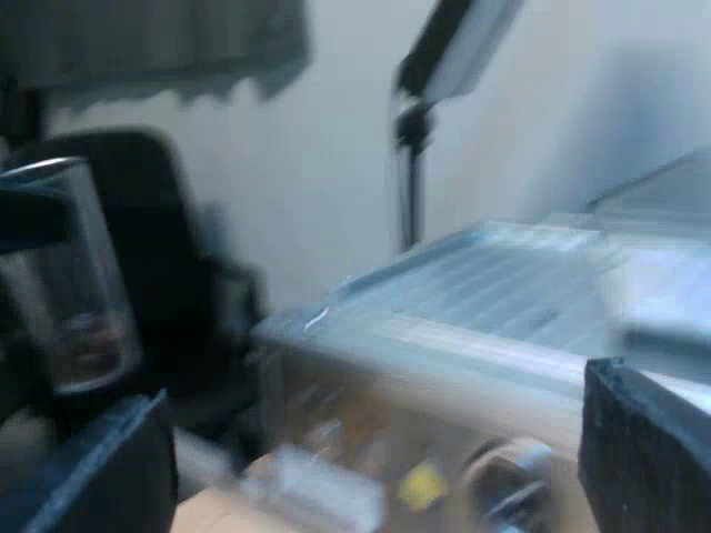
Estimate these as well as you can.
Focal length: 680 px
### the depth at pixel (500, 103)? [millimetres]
About 1277 millimetres

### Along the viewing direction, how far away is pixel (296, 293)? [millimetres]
About 1892 millimetres

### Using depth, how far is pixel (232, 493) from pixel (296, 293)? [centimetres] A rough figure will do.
About 116 centimetres

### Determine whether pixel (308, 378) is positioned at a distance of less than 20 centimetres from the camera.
No

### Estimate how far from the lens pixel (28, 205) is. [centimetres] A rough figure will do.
About 31 centimetres

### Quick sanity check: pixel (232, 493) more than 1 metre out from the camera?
No

